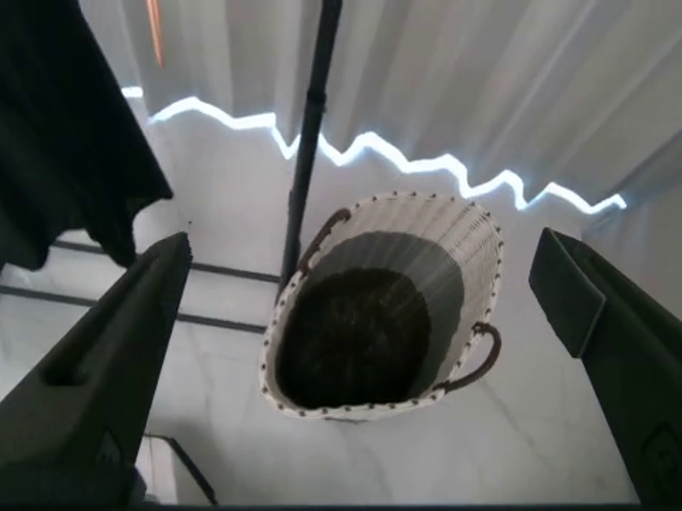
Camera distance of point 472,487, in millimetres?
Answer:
~1080 mm
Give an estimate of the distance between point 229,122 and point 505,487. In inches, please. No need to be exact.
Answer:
~49 in
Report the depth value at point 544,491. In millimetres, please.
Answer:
~1106 mm
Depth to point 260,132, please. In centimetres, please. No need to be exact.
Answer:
~142 cm
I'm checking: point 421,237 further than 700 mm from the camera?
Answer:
Yes
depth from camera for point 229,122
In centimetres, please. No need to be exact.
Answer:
~141 cm
